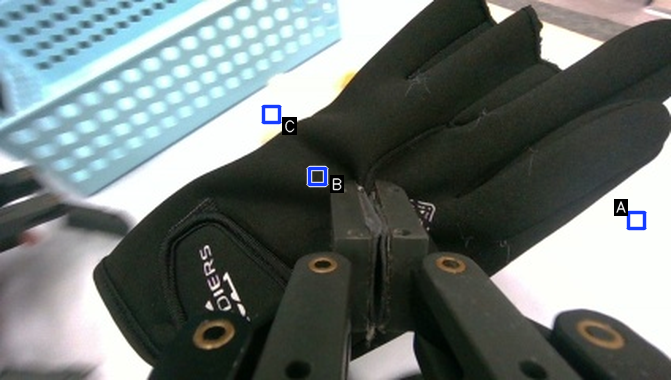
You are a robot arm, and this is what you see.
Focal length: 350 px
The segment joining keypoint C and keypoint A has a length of 9.9 inches.
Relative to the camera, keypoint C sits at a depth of 11.1 inches.
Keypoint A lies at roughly 7.5 inches from the camera.
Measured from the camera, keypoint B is 6.3 inches away.
